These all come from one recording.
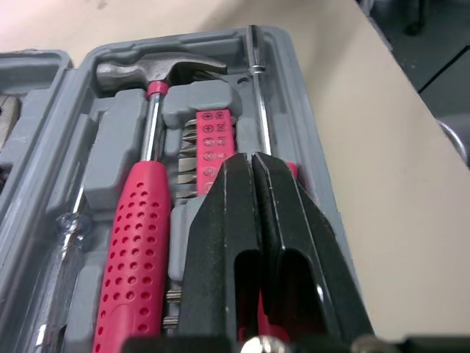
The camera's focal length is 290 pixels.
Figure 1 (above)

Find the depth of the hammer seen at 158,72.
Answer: ~15.8 centimeters
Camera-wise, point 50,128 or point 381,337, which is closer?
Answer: point 381,337
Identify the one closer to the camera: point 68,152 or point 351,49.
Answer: point 68,152
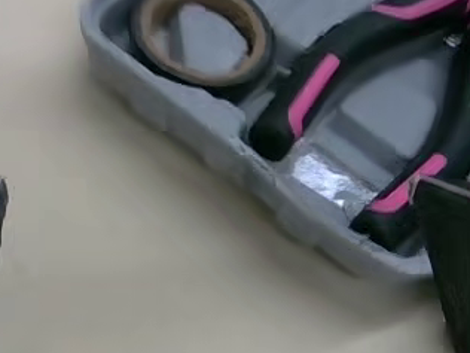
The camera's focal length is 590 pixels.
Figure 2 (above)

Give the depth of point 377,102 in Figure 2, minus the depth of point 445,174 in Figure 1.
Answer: 5.7 centimeters
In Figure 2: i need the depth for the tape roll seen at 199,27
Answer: ~18.2 centimeters
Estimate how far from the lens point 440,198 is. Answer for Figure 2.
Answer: ~9.3 centimeters
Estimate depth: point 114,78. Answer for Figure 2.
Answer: ~17.3 centimeters
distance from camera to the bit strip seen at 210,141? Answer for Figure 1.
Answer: ~12.3 centimeters
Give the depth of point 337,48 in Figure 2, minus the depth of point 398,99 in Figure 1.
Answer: 2.5 centimeters
